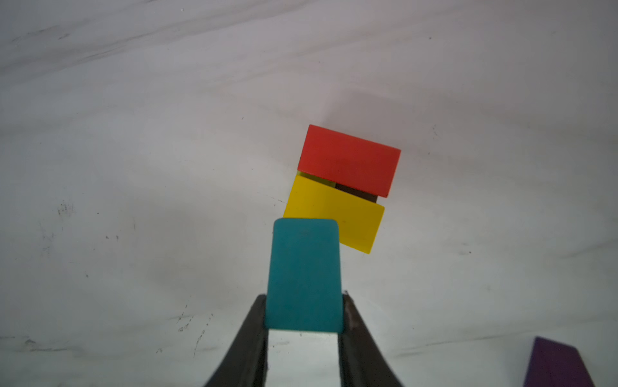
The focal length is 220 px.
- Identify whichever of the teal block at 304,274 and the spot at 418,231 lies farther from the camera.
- the spot at 418,231
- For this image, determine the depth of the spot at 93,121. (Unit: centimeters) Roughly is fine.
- around 24 cm
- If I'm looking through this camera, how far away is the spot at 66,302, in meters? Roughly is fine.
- around 0.25 m
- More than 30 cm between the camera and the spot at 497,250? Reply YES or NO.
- NO
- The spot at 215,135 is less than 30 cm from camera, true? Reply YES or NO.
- YES
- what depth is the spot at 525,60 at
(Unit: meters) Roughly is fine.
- around 0.18 m
